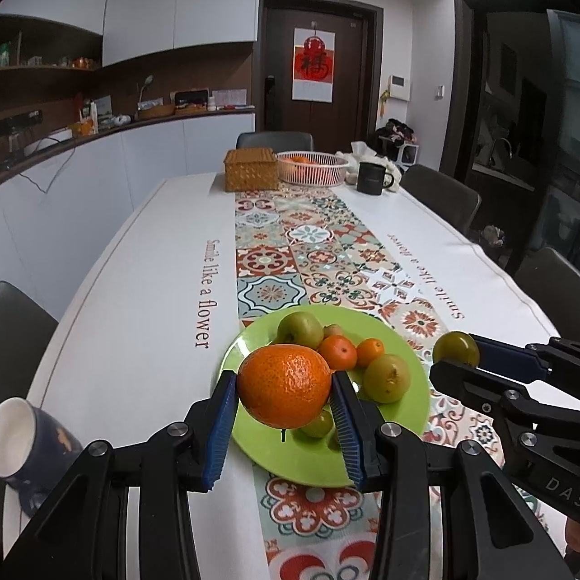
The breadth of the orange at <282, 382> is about 4 cm.
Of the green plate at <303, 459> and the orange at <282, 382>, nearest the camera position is the orange.
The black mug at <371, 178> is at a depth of 75 cm.
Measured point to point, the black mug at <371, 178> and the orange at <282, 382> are 82 cm apart.
